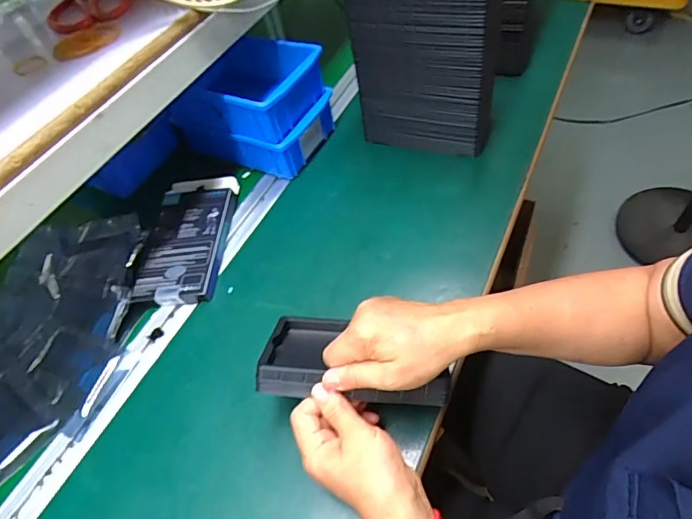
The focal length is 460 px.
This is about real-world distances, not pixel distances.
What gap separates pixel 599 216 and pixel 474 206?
966 mm

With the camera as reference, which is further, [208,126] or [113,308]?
[208,126]

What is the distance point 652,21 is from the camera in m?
1.748

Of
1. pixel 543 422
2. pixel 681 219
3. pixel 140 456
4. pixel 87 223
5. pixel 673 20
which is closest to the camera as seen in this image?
pixel 140 456

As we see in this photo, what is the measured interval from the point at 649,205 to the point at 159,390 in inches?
55.25

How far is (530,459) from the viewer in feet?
1.651

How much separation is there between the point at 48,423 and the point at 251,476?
0.755 ft

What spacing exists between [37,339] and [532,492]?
56.7cm

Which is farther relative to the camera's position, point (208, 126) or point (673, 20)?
point (673, 20)

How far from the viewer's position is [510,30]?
0.639m

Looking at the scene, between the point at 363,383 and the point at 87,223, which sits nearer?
the point at 363,383

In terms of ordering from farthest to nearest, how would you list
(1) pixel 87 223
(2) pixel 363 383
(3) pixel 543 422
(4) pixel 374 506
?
(1) pixel 87 223, (3) pixel 543 422, (2) pixel 363 383, (4) pixel 374 506

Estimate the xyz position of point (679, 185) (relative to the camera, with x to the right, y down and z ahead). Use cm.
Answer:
(101.9, -22.5, 133.6)

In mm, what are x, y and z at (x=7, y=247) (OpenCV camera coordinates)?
(-267, -9, 388)

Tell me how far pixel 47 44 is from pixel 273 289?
374 millimetres

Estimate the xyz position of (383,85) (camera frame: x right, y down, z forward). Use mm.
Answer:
(48, -215, 569)

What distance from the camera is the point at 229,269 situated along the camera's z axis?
0.570m

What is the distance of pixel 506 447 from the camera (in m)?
0.512

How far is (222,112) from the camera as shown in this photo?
593mm

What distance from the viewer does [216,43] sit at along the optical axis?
20.31 inches

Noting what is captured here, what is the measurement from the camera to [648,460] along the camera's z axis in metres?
0.260

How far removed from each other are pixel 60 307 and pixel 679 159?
1538 mm

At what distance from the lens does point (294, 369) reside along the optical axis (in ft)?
1.250
